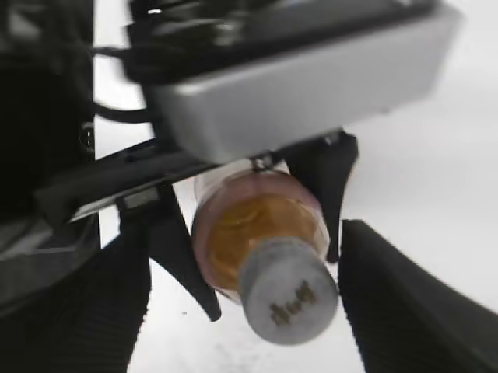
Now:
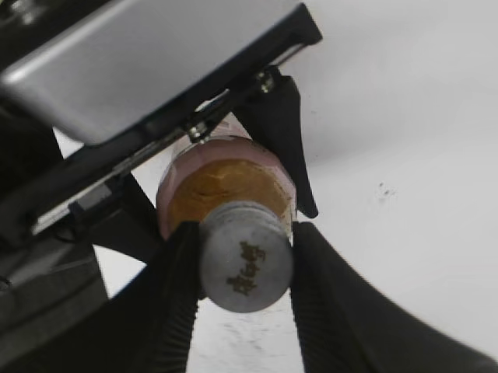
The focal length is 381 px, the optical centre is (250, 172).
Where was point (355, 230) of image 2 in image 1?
hidden
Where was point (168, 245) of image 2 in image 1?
on the gripper
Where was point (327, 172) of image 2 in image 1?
hidden
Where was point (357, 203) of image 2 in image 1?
hidden
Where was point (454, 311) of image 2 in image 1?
out of view
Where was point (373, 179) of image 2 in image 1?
hidden
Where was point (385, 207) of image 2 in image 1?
hidden
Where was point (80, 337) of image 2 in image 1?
on the gripper
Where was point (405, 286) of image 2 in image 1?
hidden
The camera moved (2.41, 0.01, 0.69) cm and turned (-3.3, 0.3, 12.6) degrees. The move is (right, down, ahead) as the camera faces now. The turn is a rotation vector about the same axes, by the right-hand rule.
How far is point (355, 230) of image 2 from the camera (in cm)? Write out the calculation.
Match in image 1: hidden, so can't triangulate
Estimated depth ≈ 34.7 cm
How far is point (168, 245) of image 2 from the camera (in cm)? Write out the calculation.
Match in image 1: it moves with the camera, so can't triangulate
Estimated depth ≈ 10.0 cm
